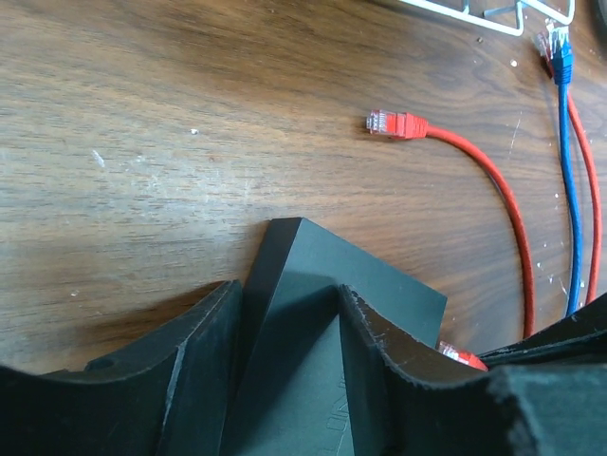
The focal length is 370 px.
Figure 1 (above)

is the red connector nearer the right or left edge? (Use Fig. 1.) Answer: right
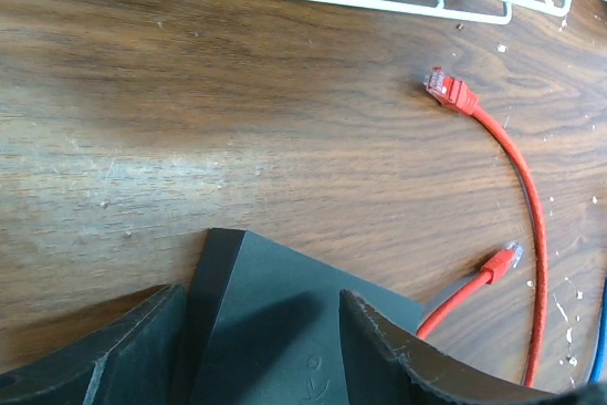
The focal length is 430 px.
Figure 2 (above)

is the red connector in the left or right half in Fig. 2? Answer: right
